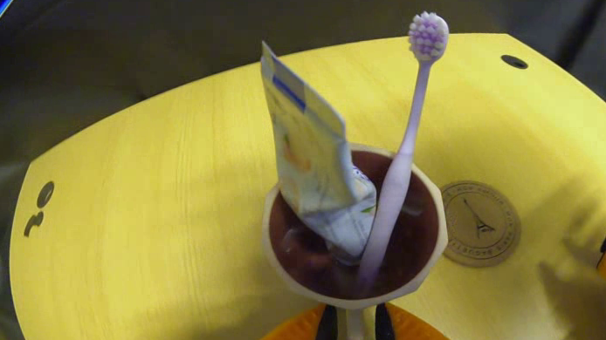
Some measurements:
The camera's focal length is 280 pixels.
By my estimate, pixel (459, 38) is 15.8 inches from the camera.
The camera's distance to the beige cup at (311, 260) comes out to 4.7 inches.
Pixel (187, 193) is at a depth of 10.2 inches.
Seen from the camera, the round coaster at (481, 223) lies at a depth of 7.6 inches.
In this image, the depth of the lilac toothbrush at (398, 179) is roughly 4.5 inches.
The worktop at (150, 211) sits 9.9 inches from the camera.
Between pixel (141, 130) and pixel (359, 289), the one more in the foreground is pixel (359, 289).
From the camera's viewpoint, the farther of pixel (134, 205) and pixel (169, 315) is pixel (134, 205).
